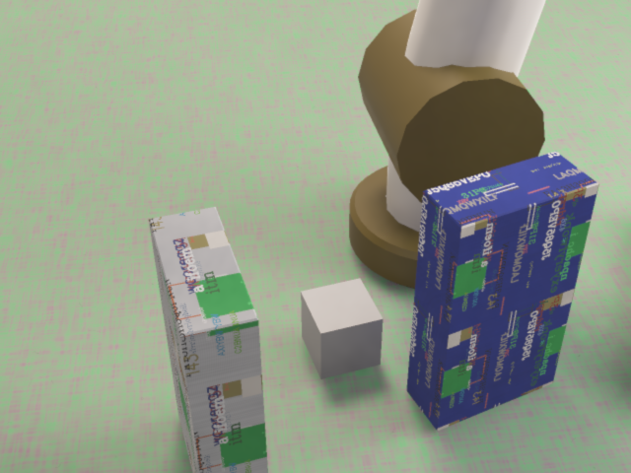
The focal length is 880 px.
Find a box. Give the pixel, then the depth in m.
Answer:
[211, 343], 0.407 m

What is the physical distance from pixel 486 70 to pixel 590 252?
0.661 feet

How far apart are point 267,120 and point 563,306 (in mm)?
404

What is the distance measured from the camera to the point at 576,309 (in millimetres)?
641

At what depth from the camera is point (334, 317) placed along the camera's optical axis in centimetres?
57.4

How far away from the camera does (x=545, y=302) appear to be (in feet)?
1.727

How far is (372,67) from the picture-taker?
63.9 cm

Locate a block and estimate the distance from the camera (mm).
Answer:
(341, 328), 566 mm

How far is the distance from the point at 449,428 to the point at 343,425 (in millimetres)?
66

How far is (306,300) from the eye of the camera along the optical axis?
1.928 feet

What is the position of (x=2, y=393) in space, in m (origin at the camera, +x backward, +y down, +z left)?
(-0.581, 0.103, 0.206)

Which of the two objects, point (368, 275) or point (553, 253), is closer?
point (553, 253)

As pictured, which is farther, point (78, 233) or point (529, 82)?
point (529, 82)

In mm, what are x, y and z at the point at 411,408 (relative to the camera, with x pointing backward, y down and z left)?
(-569, 111, -62)

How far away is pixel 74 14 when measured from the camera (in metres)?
1.053

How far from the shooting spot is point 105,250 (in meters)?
0.698

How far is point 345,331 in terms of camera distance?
56.9cm

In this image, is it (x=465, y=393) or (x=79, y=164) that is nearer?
(x=465, y=393)

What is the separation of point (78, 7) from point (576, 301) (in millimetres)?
714
